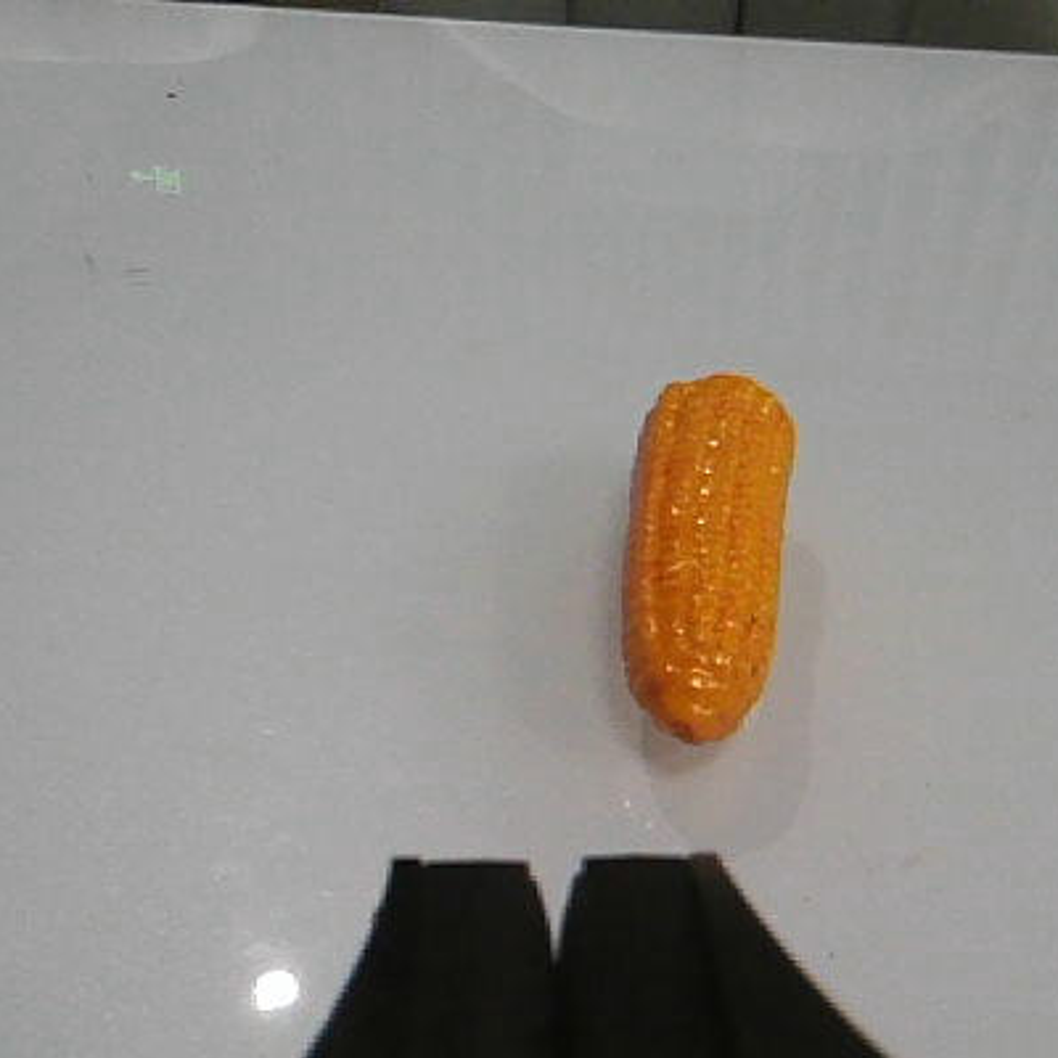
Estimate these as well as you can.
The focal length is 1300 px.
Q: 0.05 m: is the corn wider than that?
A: no
